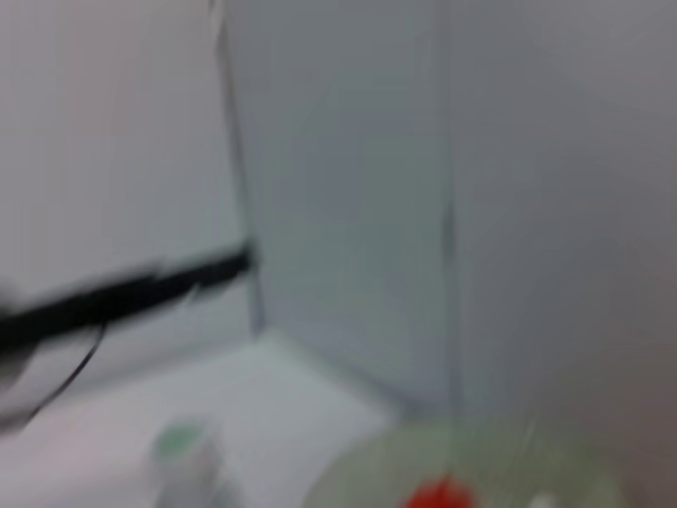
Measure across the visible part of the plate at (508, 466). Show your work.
Actual size ≈ 21.3 cm
Edges: (332, 463), (608, 463)
Size in the image = 608 − 332 = 276 px
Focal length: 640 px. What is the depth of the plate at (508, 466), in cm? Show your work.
Depth = focal length × actual size ÷ size in the image = 640 × 21.3 ÷ 276 = 49.4 cm
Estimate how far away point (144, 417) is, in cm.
72.6
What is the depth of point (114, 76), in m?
0.790
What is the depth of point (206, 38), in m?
0.840
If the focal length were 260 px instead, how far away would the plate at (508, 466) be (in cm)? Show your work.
Depth = focal length × actual size ÷ size in the image = 260 × 21.3 ÷ 276 = 20.1 cm
